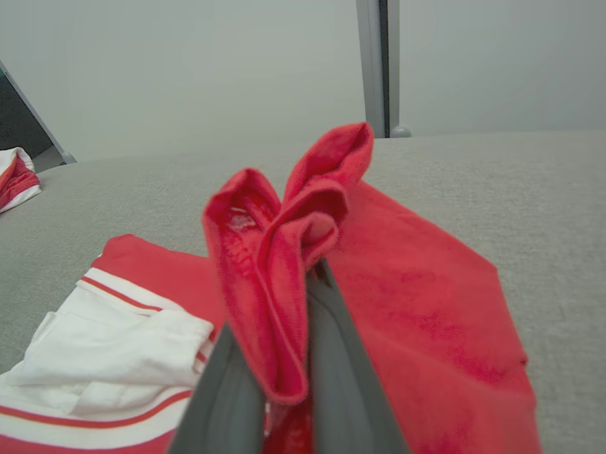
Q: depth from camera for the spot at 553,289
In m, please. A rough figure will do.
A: 0.17m
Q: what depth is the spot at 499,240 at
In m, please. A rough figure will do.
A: 0.20m
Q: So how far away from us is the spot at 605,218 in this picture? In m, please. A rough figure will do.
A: 0.20m
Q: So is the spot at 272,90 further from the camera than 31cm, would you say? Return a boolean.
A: true
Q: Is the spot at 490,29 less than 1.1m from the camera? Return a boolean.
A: true
